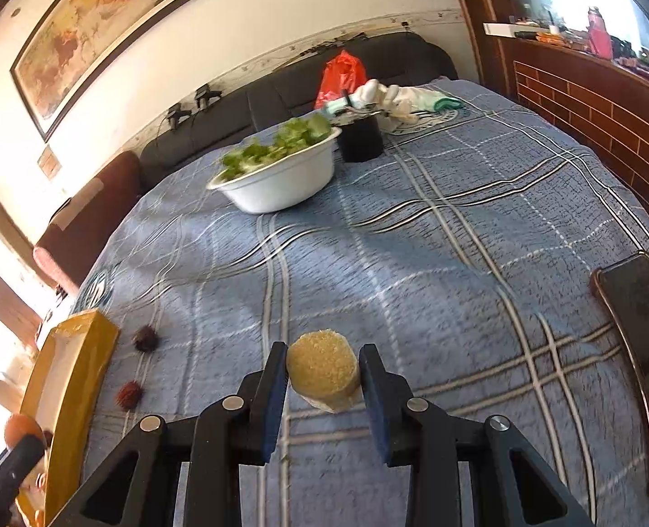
Question: I'd like the distance from the camera to pixel 134,274. Report lengths in cm. Reply in plain English.
Answer: That's 32.8cm.

Question: pixel 348,196 vs pixel 510,380, which is further away
Reply in plain English.
Answer: Pixel 348,196, I'd say.

Question: Camera distance of pixel 204,159 in cm? Reply in plain English.
Answer: About 60.1cm from the camera.

Question: Quick one: depth of pixel 394,134 in cm? Reply in plain English.
Answer: Looks like 34.1cm.

